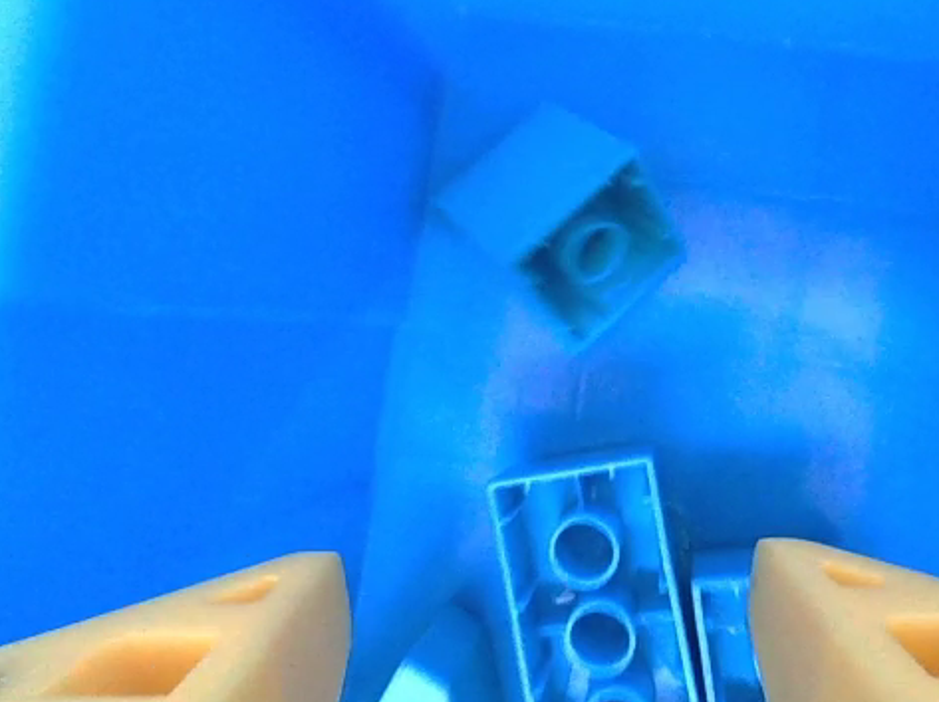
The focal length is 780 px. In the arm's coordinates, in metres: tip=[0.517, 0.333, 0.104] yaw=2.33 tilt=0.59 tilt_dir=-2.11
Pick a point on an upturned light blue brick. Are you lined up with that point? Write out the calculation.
Upturned light blue brick: at (586, 615)
Where the gripper would land: (597, 512)
Error right in the image ≈ -0.004 m
Error up in the image ≈ -0.020 m
Image right, in the arm's axes = (cos(yaw), sin(yaw)) = (cos(2.33), sin(2.33)) = (-0.688, 0.725)
Image up, in the arm's axes = (-sin(yaw), cos(yaw)) = (-0.725, -0.688)
Move = error right × image right + error up × image up = -0.004 × (-0.688, 0.725) + (-0.020) × (-0.725, -0.688) = (0.017, 0.011) m
Goal = tip + move = (0.517, 0.333) + (0.017, 0.011) = (0.534, 0.344) m
Distance to move = √(0.017² + 0.011²) = 0.02025 m
Lined up (within 0.02 m)? 0.02025 ≥ 0.02, so no
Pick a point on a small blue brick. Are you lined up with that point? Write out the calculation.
Small blue brick: at (586, 240)
Where the gripper would land: (597, 512)
Error right in the image ≈ -0.001 m
Error up in the image ≈ 0.052 m
Image right, in the arm's axes = (cos(yaw), sin(yaw)) = (cos(2.33), sin(2.33)) = (-0.688, 0.725)
Image up, in the arm's axes = (-sin(yaw), cos(yaw)) = (-0.725, -0.688)
Move = error right × image right + error up × image up = -0.001 × (-0.688, 0.725) + 0.052 × (-0.725, -0.688) = (-0.037, -0.037) m
Goal = tip + move = (0.517, 0.333) + (-0.037, -0.037) = (0.480, 0.296) m
Distance to move = √((-0.037)² + (-0.037)²) = 0.052 m
Lined up (within 0.02 m)? 0.052 ≥ 0.02, so no
